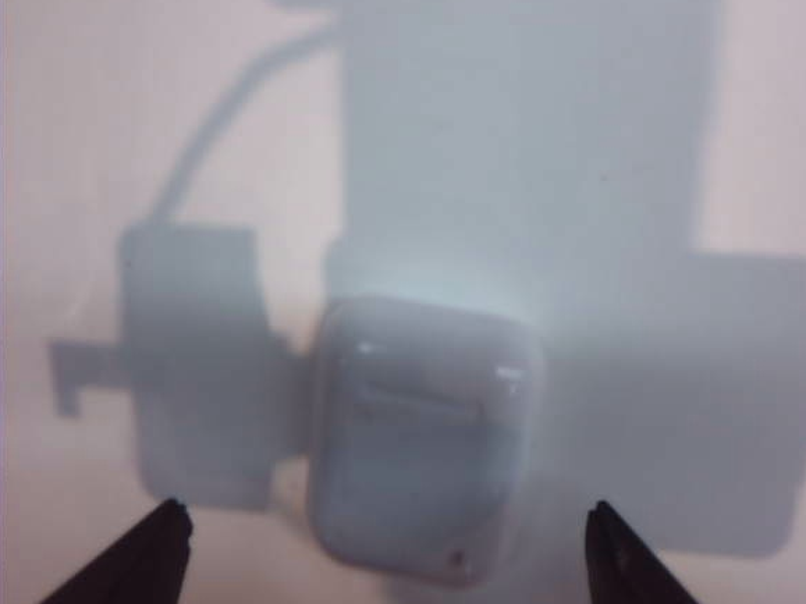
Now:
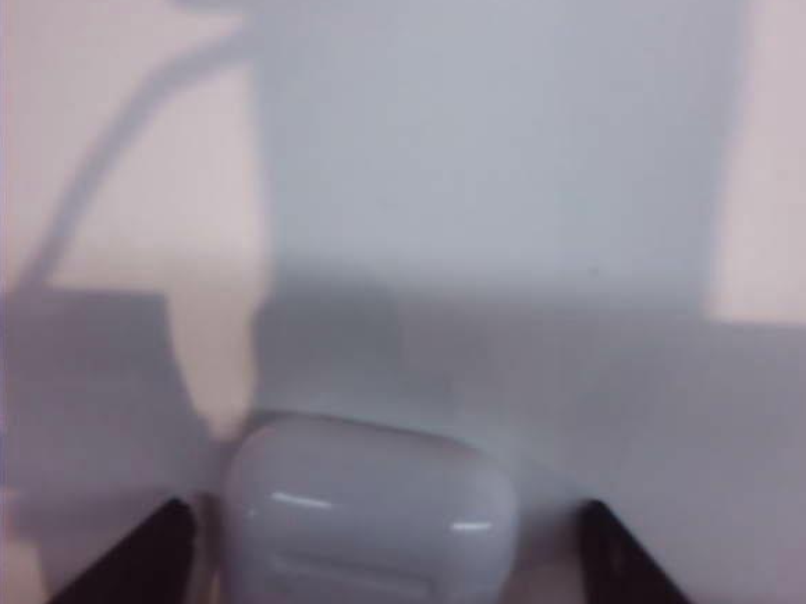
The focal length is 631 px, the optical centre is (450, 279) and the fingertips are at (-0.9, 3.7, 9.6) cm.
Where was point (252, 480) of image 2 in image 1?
[342, 336]
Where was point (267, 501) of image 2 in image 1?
[355, 350]
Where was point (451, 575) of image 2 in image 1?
[495, 401]
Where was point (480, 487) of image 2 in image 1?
[511, 342]
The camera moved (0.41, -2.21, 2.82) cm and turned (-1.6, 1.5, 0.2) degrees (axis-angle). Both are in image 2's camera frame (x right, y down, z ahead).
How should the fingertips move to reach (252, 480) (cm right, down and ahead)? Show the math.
Match in image 1: (342, 336)
Lens distortion: small
With the camera's turn undone = (342, 336) rotated by (1.6, -1.5, -0.2) degrees = (325, 319)
Shift in y = 319 − 480 = -161 px
Pixels from centre = 319 − 279 = 40 px
Depth = (focal length × move down − pixels from centre × move ahead) / shift = (631 × (-2.21) − 40 × 2.82) / (-161) = (-1394.51 − 112.8) / (-161) = -1507.31 / (-161) = 9.4 cm
Right of the camera = (x − centre x) × depth / focal length = (252 − 450) × 9.4 / 631 = -2.9 cm
Down from the camera = (y − centre y) × depth / focal length = (480 − 279) × 9.4 / 631 = 3.0 cm
Offset = (right, down, depth) − fingertips = (-2.9, 3.0, 9.4) − (-0.9, 3.7, 9.6) = (-2.0, -0.7, -0.2) cm
Between the fingers? maybe
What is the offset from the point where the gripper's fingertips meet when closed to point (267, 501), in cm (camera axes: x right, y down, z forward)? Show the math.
Match in image 1: (355, 350)
Lens distortion: small
With the camera's turn undone = (355, 350) rotated by (1.6, -1.5, -0.2) degrees = (339, 333)
Shift in y = 333 − 501 = -168 px
Pixels from centre = 333 − 279 = 54 px
Depth = (focal length × move down − pixels from centre × move ahead) / shift = (631 × (-2.21) − 54 × 2.82) / (-168) = (-1394.51 − 152.28) / (-168) = -1546.79 / (-168) = 9.2 cm
Right of the camera = (x − centre x) × depth / focal length = (267 − 450) × 9.2 / 631 = -2.7 cm
Down from the camera = (y − centre y) × depth / focal length = (501 − 279) × 9.2 / 631 = 3.2 cm
Offset = (right, down, depth) − fingertips = (-2.7, 3.2, 9.2) − (-0.9, 3.7, 9.6) = (-1.8, -0.5, -0.4) cm
Between the fingers? yes
